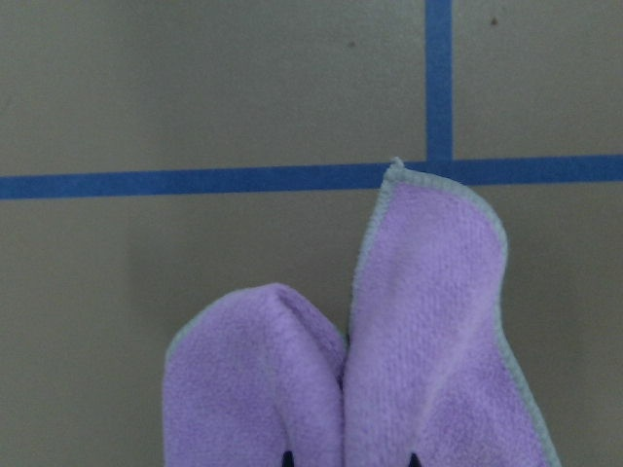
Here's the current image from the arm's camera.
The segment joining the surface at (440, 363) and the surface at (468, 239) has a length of 4 centimetres.
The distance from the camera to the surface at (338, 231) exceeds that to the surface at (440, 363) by 3 centimetres.
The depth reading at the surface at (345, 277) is 18 centimetres.
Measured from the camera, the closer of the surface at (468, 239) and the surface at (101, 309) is the surface at (468, 239).
